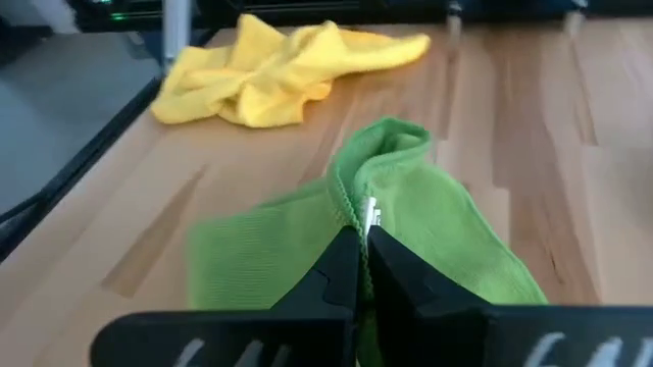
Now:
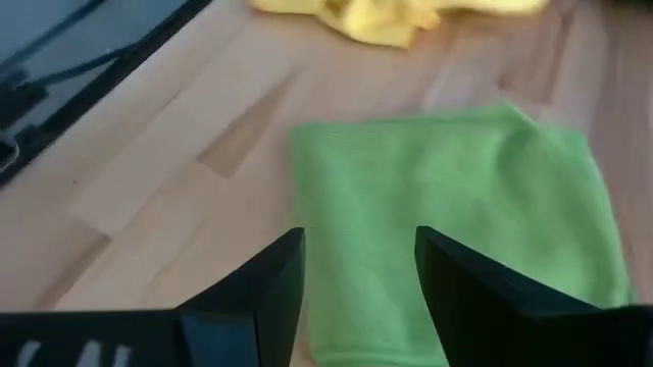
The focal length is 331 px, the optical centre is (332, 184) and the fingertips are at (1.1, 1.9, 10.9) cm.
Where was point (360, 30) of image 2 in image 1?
[255, 117]
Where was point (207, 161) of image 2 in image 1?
[112, 284]
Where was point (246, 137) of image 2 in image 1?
[152, 247]
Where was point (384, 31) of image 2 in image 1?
[277, 112]
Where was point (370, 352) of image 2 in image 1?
out of view
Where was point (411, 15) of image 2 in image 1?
[300, 92]
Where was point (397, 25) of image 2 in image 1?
[289, 105]
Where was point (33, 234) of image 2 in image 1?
out of view
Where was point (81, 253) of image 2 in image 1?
out of view
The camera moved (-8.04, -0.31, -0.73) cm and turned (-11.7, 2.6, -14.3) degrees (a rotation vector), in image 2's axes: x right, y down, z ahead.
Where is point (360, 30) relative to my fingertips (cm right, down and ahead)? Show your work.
In image 1: (255, 117)
Lens distortion: small
Without the rotation = (255, 117) rotated by (11.7, -2.6, 14.3) degrees = (262, 21)
Disparity in x = 262 - 360 = -98 px
Pixels from centre = 262 - 332 = -70 px
Depth = (focal length * move right - pixels from centre * move ahead) / disparity = (331 * (-8.04) - (-70) * (-0.73)) / (-98) = (-2661.24 - 51.1) / (-98) = -2712.34 / (-98) = 27.7 cm
Right of the camera = (x - centre x) * depth / focal length = (360 - 332) * 27.7 / 331 = 2.3 cm
Down from the camera = (y - centre y) * depth / focal length = (30 - 184) * 27.7 / 331 = -12.9 cm
Offset = (right, down, depth) - fingertips = (2.3, -12.9, 27.7) - (1.1, 1.9, 10.9) = (1.2, -14.8, 16.8) cm
Would the fingertips close on that exact spot? no
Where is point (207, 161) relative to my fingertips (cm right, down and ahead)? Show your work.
In image 1: (112, 284)
Lens distortion: small
Without the rotation = (112, 284) rotated by (11.7, -2.6, 14.3) degrees = (85, 157)
Disparity in x = 85 - 207 = -122 px
Pixels from centre = 85 - 332 = -247 px
Depth = (focal length * move right - pixels from centre * move ahead) / disparity = (331 * (-8.04) - (-247) * (-0.73)) / (-122) = (-2661.24 - 180.31) / (-122) = -2841.55 / (-122) = 23.3 cm
Right of the camera = (x - centre x) * depth / focal length = (207 - 332) * 23.3 / 331 = -8.8 cm
Down from the camera = (y - centre y) * depth / focal length = (161 - 184) * 23.3 / 331 = -1.6 cm
Offset = (right, down, depth) - fingertips = (-8.8, -1.6, 23.3) - (1.1, 1.9, 10.9) = (-9.9, -3.5, 12.4) cm
Would the fingertips close on that exact spot? no
